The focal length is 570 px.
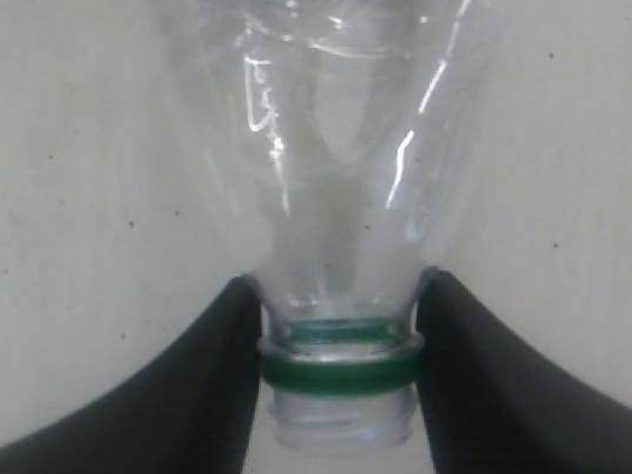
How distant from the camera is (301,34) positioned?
134 millimetres

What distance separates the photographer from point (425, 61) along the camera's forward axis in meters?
0.134

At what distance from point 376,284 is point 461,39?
0.062 metres

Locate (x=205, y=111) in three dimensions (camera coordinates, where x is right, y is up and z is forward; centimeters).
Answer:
(-2.7, 3.1, 14.3)

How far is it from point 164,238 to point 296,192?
3.7cm

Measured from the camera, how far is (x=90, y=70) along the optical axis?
0.149m

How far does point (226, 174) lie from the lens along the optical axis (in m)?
0.143

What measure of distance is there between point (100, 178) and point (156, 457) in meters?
0.102

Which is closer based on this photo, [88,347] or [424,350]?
[424,350]

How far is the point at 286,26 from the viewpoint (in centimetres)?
13.4

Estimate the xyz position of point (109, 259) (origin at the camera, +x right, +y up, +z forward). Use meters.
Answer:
(-0.053, -0.006, 0.151)

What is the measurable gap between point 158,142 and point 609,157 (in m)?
0.109

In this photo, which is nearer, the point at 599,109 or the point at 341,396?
the point at 341,396

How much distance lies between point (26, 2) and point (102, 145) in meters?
0.043

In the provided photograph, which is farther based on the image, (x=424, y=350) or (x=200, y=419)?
(x=424, y=350)

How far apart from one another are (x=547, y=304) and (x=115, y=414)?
100 millimetres

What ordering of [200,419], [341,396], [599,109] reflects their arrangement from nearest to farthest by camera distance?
1. [200,419]
2. [341,396]
3. [599,109]

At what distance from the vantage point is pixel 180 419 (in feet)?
0.241

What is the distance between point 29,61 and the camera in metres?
0.152

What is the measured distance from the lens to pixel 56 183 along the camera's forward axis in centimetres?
15.2

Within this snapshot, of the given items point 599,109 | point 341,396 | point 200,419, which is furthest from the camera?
point 599,109

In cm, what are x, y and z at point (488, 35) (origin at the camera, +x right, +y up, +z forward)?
(4.1, 4.7, 13.3)

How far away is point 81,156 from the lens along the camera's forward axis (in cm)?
15.1
